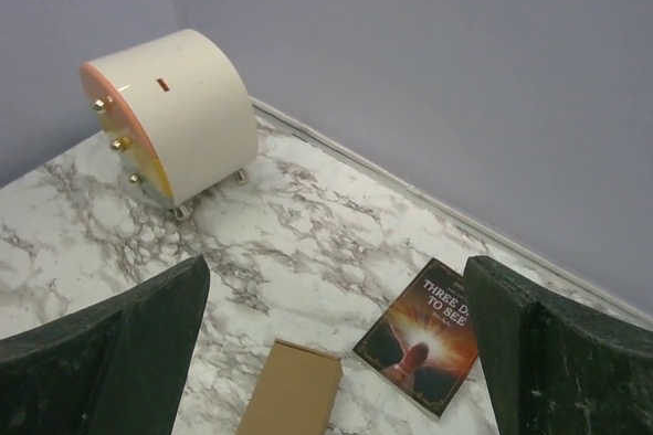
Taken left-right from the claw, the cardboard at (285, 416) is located 0.075 m to the left.
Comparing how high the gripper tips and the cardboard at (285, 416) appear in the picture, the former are higher.
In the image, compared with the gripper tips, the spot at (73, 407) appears lower.
